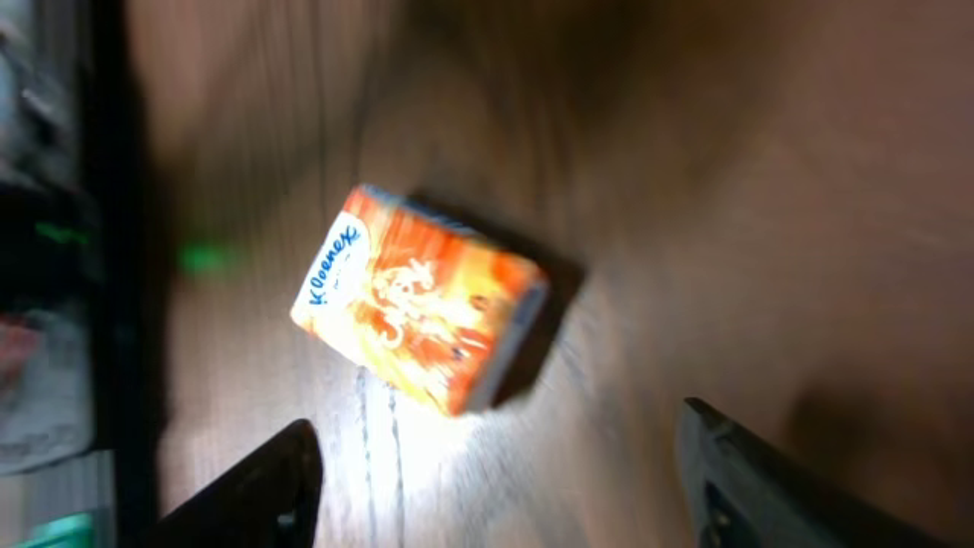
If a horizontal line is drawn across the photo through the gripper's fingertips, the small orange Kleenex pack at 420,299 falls above it.
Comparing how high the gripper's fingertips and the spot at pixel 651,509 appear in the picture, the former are higher.
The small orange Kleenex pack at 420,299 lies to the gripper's left.
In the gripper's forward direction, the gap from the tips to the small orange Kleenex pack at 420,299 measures 2.5 inches.
